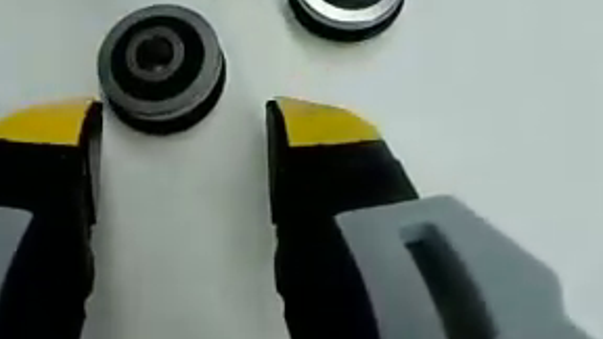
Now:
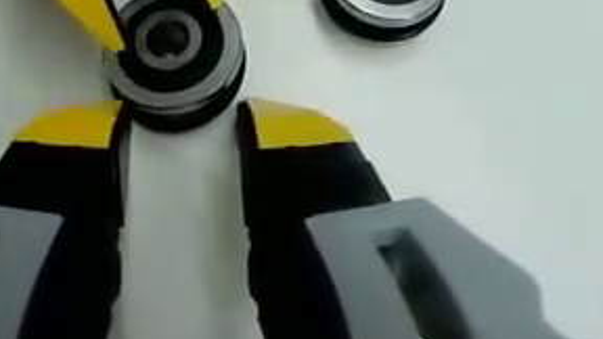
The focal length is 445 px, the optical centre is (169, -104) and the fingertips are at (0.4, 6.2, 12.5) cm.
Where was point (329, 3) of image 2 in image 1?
[298, 11]
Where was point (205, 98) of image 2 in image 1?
[190, 104]
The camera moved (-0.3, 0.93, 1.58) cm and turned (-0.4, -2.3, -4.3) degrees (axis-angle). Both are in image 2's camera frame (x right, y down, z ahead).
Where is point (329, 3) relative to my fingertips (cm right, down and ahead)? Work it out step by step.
Match in image 1: (298, 11)
Lens distortion: too large to triangulate
Depth ≈ 13.2 cm
Right of the camera ≈ 5.1 cm
Down from the camera ≈ 3.4 cm
From the fingertips = (right, down, depth) − fingertips = (5.1, 3.4, 13.2) − (0.4, 6.2, 12.5) = (4.7, -2.8, 0.7) cm
Between the fingers? no
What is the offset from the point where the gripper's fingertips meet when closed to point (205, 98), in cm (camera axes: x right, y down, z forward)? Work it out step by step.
Match in image 1: (190, 104)
Lens distortion: too large to triangulate
Depth ≈ 11.2 cm
Right of the camera ≈ 1.0 cm
Down from the camera ≈ 5.5 cm
From the fingertips = (right, down, depth) − fingertips = (1.0, 5.5, 11.2) − (0.4, 6.2, 12.5) = (0.6, -0.7, -1.3) cm
Between the fingers? yes
